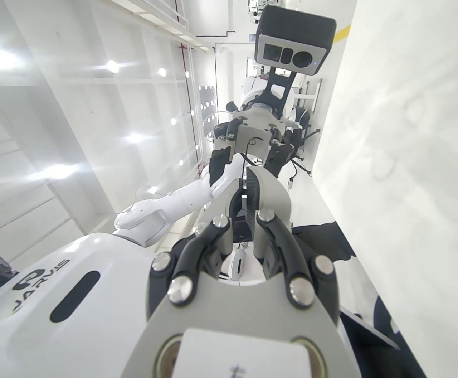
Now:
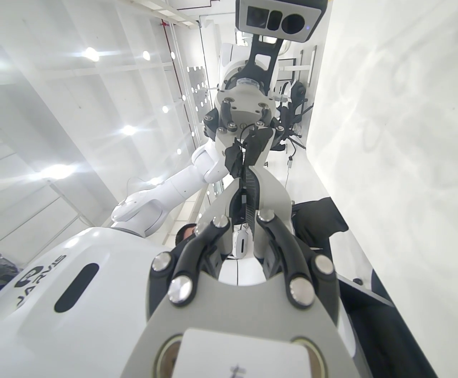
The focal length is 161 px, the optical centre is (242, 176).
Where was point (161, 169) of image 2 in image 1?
[161, 178]
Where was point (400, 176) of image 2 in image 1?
[412, 208]
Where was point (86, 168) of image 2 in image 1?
[86, 170]
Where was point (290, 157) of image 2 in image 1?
[291, 178]
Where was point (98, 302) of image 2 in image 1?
[95, 313]
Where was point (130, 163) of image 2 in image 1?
[131, 169]
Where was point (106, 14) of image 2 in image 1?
[131, 33]
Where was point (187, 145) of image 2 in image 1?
[190, 157]
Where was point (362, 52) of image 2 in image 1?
[372, 92]
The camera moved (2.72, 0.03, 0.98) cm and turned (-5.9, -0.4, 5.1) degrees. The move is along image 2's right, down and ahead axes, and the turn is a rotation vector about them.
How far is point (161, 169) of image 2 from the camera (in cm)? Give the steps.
Match in image 1: (161, 178)
Lens distortion: small
With the camera's turn undone = (161, 178) rotated by (5.9, 0.4, -5.1) degrees = (162, 169)
Disparity in x = 162 - 161 = 1 px, too small to triangulate
Depth by eye ≈ 493.2 cm
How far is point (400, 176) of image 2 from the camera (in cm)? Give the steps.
Match in image 1: (412, 208)
Lens distortion: small
With the camera's turn undone = (412, 208) rotated by (5.9, 0.4, -5.1) degrees = (414, 176)
Disparity in x = 414 - 400 = 14 px
Pixels from centre = 414 - 242 = 172 px
Depth = (focal length × move right - pixels from centre × move ahead) / disparity = (161 × 2.72 - 172 × 0.98) / 14 = (437.92 - 168.56) / 14 = 269.36 / 14 = 19.2 cm
